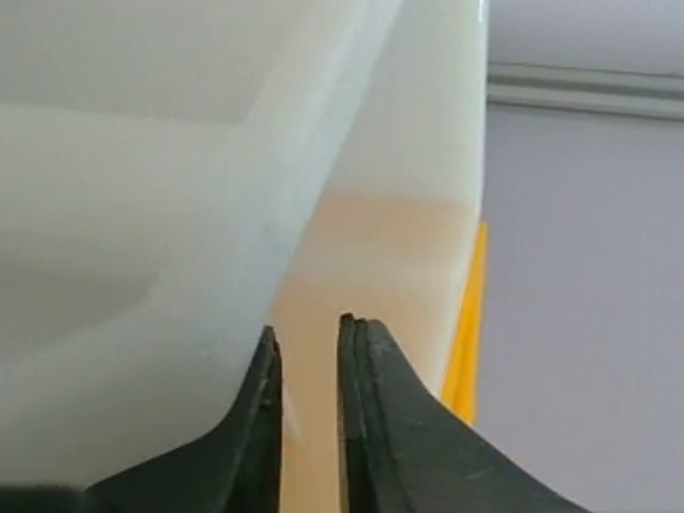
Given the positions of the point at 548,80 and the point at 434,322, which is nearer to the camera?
the point at 434,322

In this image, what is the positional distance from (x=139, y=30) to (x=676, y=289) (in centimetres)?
62.9

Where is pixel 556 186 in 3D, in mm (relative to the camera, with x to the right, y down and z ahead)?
(167, -56, 714)

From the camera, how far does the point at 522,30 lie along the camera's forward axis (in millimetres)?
673

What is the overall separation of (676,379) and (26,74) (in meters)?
0.626

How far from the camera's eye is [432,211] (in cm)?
22.5

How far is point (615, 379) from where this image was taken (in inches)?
26.23

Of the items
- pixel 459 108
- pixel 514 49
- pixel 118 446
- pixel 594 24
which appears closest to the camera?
pixel 118 446

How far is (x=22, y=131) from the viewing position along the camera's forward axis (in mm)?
89

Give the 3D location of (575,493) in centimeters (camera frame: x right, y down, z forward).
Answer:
(16.4, 16.7, 65.1)

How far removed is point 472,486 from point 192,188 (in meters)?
0.038

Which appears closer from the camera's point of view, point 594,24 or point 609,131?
point 594,24

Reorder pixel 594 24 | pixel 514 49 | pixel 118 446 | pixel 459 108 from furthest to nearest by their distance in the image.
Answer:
pixel 514 49, pixel 594 24, pixel 459 108, pixel 118 446

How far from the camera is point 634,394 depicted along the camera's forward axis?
26.00 inches

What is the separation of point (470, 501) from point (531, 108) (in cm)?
68.5

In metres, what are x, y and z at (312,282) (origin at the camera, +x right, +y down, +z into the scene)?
(-0.007, 0.006, 0.217)

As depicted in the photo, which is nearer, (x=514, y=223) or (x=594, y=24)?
(x=594, y=24)

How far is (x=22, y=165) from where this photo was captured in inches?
3.39

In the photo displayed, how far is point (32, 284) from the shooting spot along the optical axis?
0.280 feet

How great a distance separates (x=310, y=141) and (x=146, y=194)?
1.7 centimetres

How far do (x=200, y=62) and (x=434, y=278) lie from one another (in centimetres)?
12.4

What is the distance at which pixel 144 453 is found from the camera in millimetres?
83

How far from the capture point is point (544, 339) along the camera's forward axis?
0.685 metres
